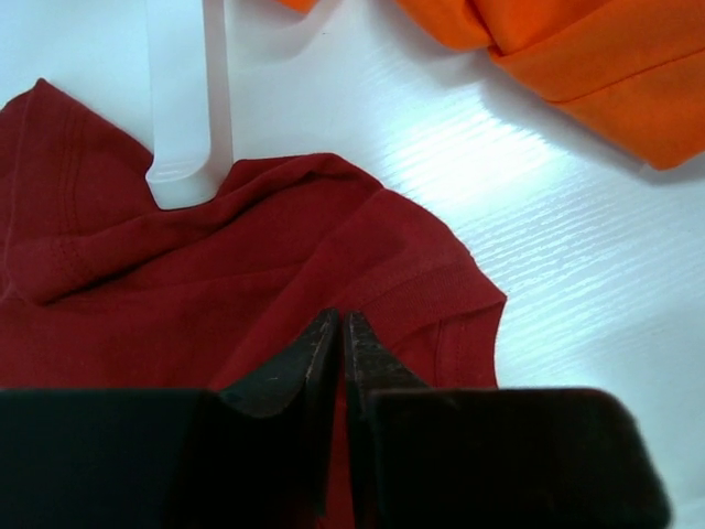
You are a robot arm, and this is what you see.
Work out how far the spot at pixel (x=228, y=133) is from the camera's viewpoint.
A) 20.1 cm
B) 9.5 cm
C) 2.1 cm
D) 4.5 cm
A

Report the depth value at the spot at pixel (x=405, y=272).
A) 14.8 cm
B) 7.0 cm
A

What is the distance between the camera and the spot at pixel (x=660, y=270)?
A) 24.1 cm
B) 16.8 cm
B

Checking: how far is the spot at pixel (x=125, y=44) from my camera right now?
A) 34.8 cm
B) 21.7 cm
B

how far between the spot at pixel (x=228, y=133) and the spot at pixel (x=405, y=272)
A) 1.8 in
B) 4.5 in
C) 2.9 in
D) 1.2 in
B

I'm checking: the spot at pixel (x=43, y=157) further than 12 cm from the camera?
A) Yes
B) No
A

